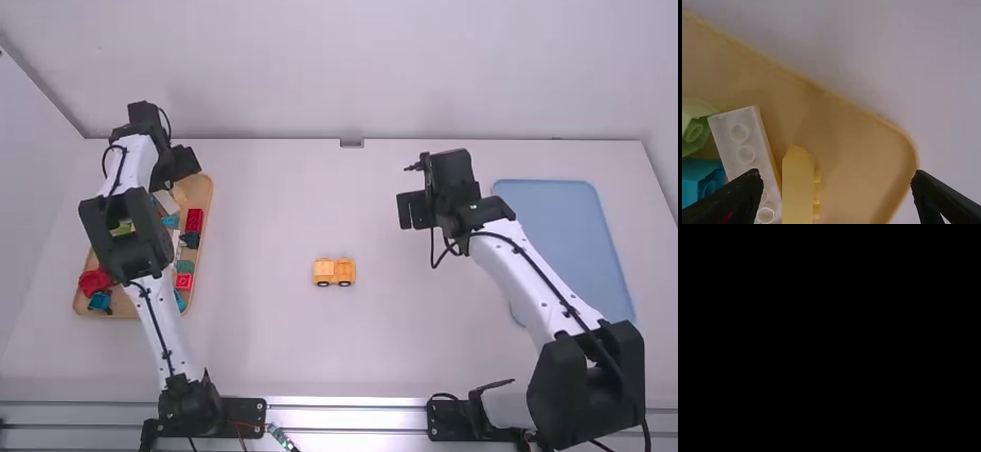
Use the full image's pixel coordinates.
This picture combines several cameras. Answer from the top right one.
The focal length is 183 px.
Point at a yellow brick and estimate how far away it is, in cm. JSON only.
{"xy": [798, 187], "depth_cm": 11.3}
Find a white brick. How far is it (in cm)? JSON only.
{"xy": [748, 154], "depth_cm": 12.7}
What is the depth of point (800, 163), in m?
0.11
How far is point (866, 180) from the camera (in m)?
0.15
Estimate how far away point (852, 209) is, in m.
0.15
